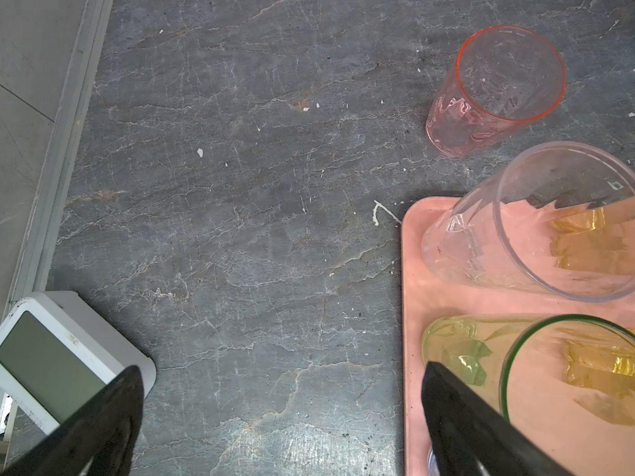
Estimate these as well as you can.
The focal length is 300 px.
Is the tray located at (412, 285) at less than 20 centimetres from the camera? -> no
Is the spot at pixel (473, 346) at less than 8 centimetres from the camera? -> no
Is the spot at pixel (436, 212) at less than 13 centimetres from the camera? -> no
